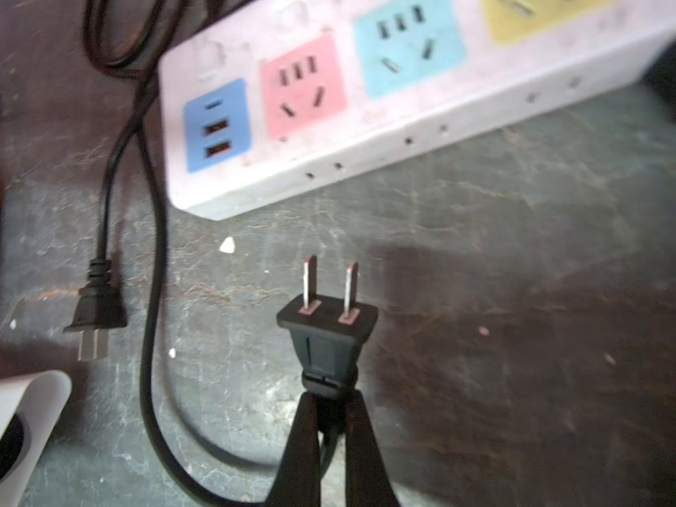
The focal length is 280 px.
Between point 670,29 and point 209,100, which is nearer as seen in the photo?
point 670,29

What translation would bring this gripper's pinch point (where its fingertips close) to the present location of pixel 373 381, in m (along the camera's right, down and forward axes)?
(0.015, 0.001, 0.025)

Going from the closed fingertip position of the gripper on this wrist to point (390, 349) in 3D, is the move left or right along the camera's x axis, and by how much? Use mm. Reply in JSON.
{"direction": "right", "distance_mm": 22}

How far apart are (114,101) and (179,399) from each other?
0.630ft

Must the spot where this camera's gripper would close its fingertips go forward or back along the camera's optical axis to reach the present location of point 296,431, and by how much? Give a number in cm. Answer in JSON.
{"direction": "back", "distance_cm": 1.9}

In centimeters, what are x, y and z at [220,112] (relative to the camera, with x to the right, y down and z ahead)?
(-5.2, -5.8, 12.4)

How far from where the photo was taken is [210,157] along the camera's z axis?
0.404 ft

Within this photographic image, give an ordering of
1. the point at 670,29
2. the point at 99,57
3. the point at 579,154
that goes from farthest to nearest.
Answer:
the point at 99,57 → the point at 579,154 → the point at 670,29

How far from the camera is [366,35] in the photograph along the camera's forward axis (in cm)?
10.5

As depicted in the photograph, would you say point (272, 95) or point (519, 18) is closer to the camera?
point (519, 18)

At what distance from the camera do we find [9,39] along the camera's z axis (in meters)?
0.25

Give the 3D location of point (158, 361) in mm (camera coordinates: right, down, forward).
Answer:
(-100, 56, 158)

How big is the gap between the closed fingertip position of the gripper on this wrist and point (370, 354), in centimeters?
3.1

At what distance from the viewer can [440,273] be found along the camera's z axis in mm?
117

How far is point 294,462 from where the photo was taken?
6.7cm

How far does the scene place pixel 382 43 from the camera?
10.3cm

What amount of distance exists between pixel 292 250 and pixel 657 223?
0.450ft

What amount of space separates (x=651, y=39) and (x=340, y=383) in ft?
0.42

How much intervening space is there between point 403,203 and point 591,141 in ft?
0.23

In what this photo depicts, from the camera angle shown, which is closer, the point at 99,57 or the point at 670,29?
the point at 670,29

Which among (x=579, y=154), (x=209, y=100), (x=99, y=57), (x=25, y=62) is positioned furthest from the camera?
(x=25, y=62)

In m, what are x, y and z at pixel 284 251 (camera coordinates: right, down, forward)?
(-0.027, -0.001, 0.140)

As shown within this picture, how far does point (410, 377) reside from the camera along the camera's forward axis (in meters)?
0.12

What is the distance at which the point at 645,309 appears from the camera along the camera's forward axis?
96mm

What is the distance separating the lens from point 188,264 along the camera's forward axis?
158 mm

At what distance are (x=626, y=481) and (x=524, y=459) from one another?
2.8cm

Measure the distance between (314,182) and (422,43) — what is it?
63 mm
